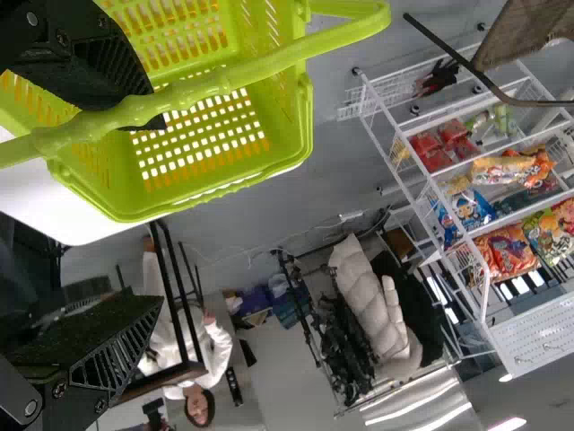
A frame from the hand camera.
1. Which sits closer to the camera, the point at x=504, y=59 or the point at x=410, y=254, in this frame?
the point at x=504, y=59
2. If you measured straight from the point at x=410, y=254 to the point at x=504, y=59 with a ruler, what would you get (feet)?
around 9.1 ft
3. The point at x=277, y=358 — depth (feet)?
around 14.8 ft
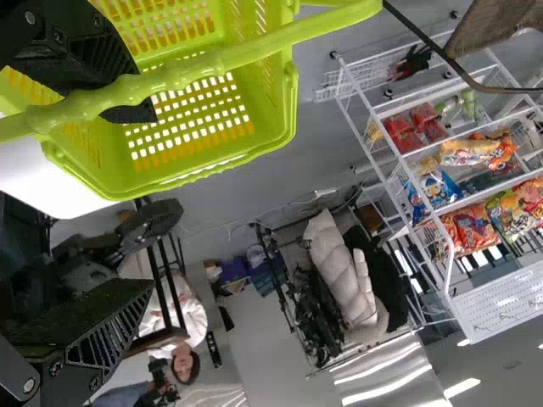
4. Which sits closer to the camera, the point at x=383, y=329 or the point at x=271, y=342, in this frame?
the point at x=383, y=329
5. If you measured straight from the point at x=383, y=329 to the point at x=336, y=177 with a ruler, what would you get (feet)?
around 4.9 ft
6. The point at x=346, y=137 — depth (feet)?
around 8.5 ft
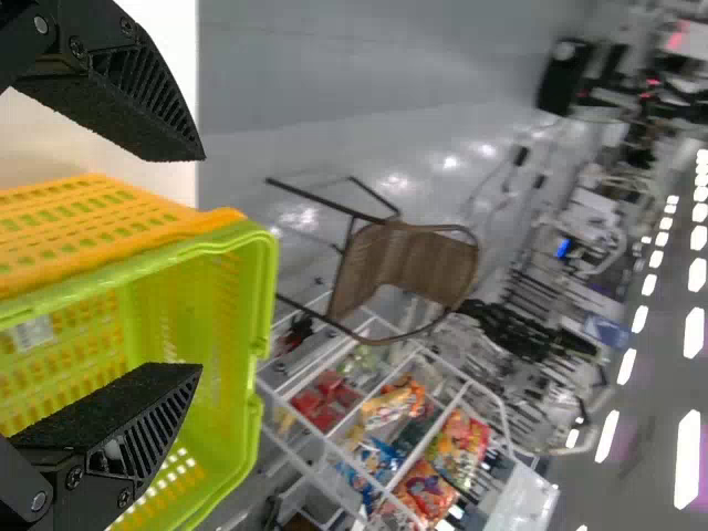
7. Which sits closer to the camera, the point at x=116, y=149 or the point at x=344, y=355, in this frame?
the point at x=116, y=149
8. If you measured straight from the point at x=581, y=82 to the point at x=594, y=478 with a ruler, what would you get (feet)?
around 18.8 ft
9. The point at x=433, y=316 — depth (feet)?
around 13.9 ft
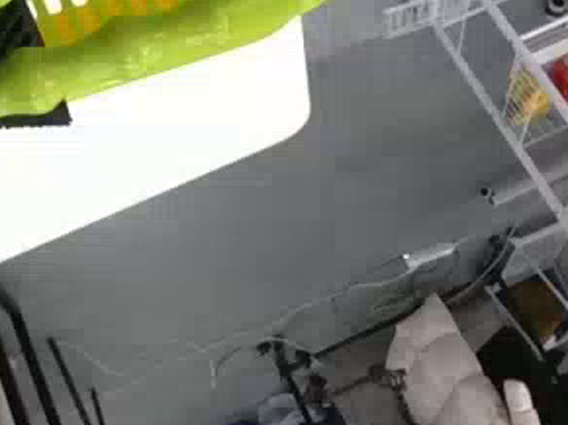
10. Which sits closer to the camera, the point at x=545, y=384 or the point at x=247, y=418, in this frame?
the point at x=545, y=384
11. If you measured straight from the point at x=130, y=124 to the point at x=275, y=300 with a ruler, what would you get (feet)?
around 7.8 ft
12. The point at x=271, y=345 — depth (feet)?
around 11.1 ft
